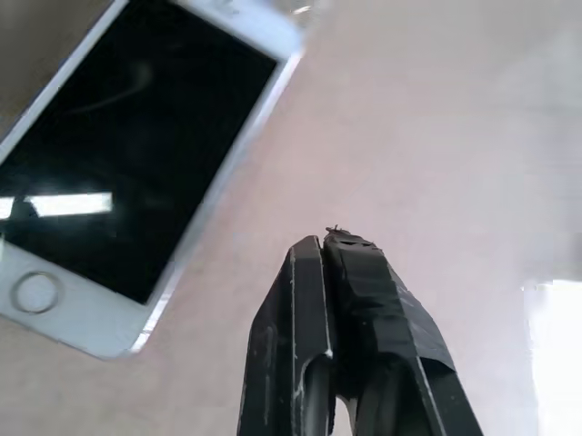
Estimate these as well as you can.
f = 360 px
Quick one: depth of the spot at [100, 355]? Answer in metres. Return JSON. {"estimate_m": 0.089}
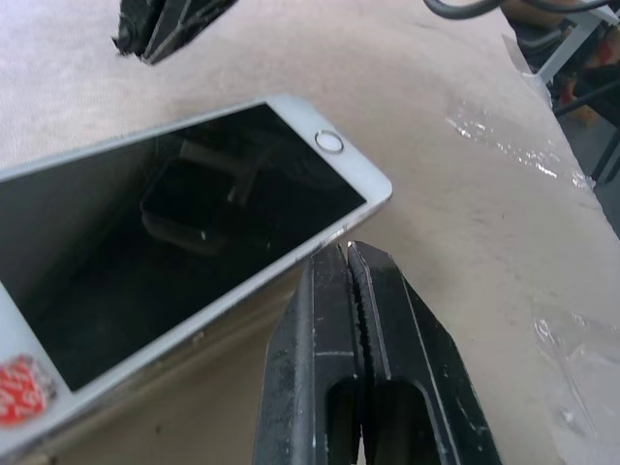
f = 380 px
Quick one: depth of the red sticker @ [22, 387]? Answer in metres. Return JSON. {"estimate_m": 0.065}
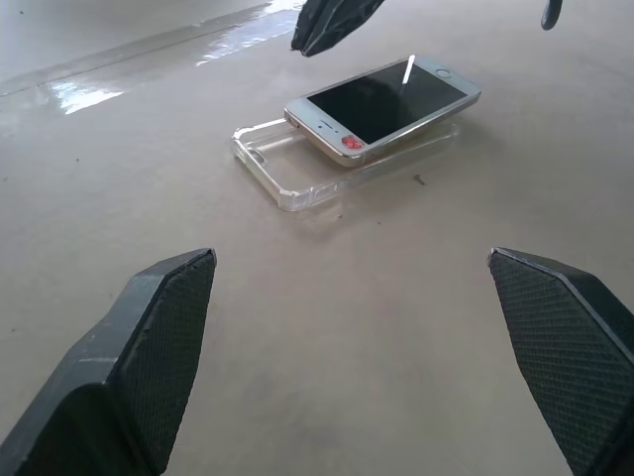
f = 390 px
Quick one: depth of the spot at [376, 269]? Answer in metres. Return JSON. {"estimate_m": 0.163}
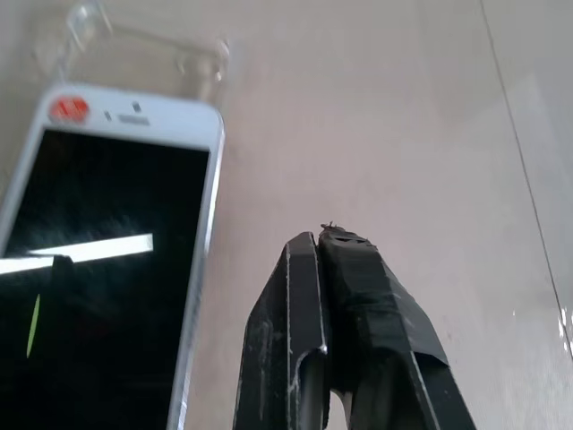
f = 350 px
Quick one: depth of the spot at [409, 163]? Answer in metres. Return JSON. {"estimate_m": 0.174}
